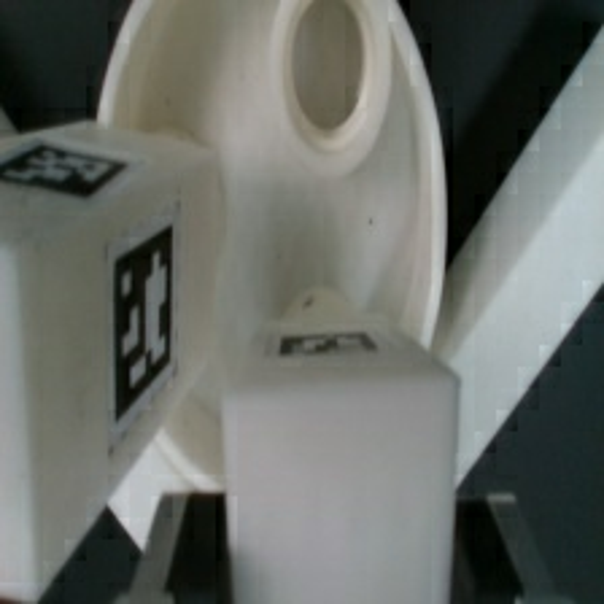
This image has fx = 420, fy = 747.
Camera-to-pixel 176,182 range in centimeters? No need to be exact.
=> 10
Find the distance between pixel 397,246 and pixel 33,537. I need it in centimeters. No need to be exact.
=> 11
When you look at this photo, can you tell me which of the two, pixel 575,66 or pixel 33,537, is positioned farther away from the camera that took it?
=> pixel 575,66
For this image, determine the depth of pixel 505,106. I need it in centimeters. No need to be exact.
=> 14
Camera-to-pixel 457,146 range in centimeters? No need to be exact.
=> 14
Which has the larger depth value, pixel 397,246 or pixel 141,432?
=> pixel 397,246
